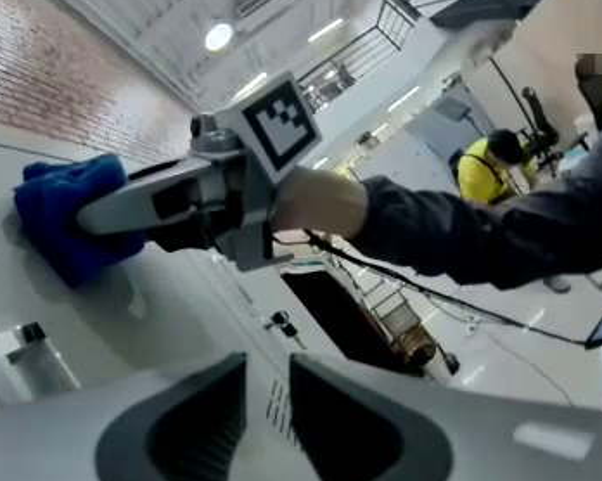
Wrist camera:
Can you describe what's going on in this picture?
A person's hand is using a grey gripper device with a black-and-white square marker to hold a blue cloth against a pale surface. Behind it is a bright, open workspace with a brick wall, ceiling lights and a railing higher up. Someone in a yellow top is bent over in the background, and the dark jaws of another gripper show at the bottom.
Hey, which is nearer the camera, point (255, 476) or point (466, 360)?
point (255, 476)
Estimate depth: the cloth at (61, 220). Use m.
0.12
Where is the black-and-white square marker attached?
On the hand-held grey gripper device
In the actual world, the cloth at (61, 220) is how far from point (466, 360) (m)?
2.49
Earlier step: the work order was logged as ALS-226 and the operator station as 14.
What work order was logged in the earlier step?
ALS-226
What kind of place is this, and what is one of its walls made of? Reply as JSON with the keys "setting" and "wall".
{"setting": "large indoor workspace", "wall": "brick"}
